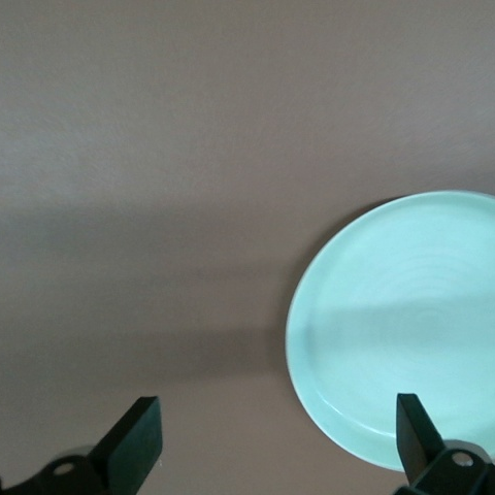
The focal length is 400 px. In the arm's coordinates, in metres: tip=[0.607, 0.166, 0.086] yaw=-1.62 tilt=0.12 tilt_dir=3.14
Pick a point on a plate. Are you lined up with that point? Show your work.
Plate: pixel (444, 298)
Where the gripper would land: (287, 324)
Gap right in the picture ≈ 0.101 m
Gap up in the picture ≈ 0.011 m
Picture right, in the arm's axes = (cos(yaw), sin(yaw)) = (cos(-1.62), sin(-1.62)) = (-0.049, -0.999)
Picture up, in the arm's axes = (-sin(yaw), cos(yaw)) = (0.999, -0.049)
Move = gap right × picture right + gap up × picture up = 0.101 × (-0.049, -0.999) + 0.011 × (0.999, -0.049) = (0.006, -0.101) m
Goal = tip + move = (0.607, 0.166) + (0.006, -0.101) = (0.613, 0.065) m
Distance to move = √(0.006² + (-0.101)²) = 0.101 m
Lined up (within 0.02 m)? 0.101 ≥ 0.02, so no
